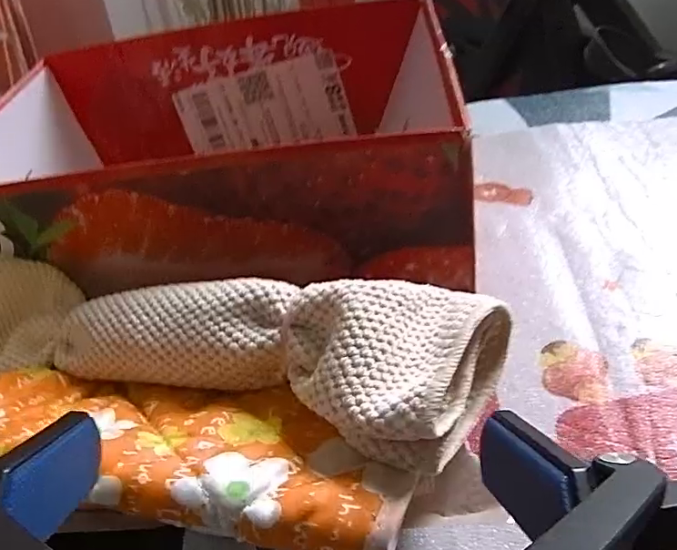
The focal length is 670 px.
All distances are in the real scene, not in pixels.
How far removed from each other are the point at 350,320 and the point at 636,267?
9.58 inches

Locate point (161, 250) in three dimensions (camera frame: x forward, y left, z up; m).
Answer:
(0.328, 0.087, 0.012)

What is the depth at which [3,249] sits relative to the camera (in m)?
0.334

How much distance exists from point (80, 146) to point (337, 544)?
44.2cm

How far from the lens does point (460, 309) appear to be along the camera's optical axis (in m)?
0.237

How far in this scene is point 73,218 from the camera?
31.9cm

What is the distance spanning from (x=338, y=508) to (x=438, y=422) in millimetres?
43

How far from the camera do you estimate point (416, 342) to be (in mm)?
227

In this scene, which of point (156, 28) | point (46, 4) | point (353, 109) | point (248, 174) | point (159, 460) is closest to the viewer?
point (159, 460)

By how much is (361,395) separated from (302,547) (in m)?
0.053

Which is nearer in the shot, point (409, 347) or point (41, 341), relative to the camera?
point (409, 347)

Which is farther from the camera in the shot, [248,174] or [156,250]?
[156,250]

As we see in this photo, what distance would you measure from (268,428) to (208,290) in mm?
63

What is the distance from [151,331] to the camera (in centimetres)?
26.5

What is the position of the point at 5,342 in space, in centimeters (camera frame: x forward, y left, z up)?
(31.6, 16.8, -3.5)

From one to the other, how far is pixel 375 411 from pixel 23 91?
0.396m

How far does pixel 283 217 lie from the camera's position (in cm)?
31.3

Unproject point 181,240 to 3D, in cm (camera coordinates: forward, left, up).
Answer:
(32.3, 7.6, 1.6)

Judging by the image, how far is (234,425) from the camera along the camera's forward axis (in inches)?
9.26

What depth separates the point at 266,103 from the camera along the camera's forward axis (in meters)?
0.514

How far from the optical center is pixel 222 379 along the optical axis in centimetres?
25.4

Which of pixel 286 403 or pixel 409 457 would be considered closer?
pixel 409 457

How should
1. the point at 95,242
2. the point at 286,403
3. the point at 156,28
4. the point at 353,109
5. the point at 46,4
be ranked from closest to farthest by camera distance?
1. the point at 286,403
2. the point at 95,242
3. the point at 353,109
4. the point at 46,4
5. the point at 156,28
